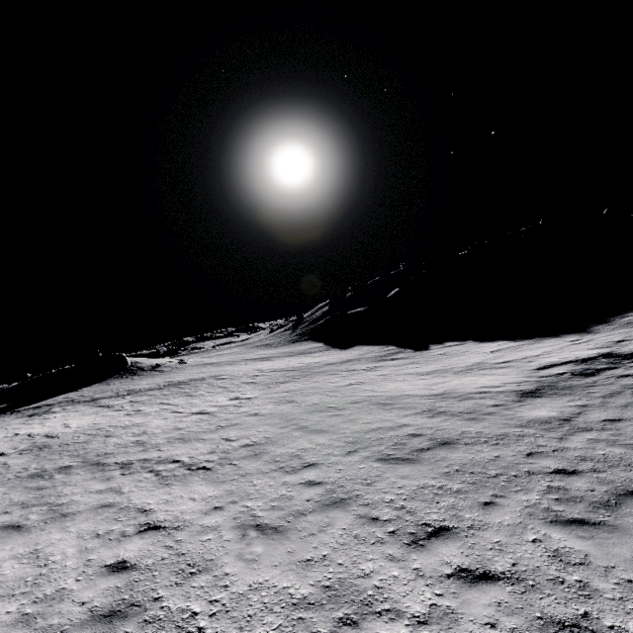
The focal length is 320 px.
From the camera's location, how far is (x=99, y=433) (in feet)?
51.4

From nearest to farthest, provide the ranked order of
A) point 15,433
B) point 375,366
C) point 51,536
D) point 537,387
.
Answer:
point 51,536 < point 537,387 < point 15,433 < point 375,366

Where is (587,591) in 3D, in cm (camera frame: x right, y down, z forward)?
(366, 372, 427)

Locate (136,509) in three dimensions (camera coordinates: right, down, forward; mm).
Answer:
(-4329, 4663, 7633)

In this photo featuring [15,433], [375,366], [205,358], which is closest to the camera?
[15,433]

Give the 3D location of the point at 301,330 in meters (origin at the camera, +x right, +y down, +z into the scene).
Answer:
(-3.51, 3.29, 72.50)

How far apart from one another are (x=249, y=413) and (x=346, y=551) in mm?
11011

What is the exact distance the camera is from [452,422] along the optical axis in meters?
11.2

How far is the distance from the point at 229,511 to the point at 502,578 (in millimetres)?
5336

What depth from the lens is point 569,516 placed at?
227 inches

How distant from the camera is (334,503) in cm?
706

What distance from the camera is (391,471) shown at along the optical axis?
27.0ft

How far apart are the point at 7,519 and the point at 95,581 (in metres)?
4.66

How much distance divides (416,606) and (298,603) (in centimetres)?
166

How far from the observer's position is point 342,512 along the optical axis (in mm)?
6703

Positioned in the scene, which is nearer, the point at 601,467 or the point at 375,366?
the point at 601,467

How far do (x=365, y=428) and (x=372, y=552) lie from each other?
6.28 m

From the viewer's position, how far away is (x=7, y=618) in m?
4.74

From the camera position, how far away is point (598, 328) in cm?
2231

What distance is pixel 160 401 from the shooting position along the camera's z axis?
2248cm

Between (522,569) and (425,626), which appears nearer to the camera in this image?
(425,626)

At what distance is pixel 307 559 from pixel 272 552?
679 millimetres

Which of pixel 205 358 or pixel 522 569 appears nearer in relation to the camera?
pixel 522 569
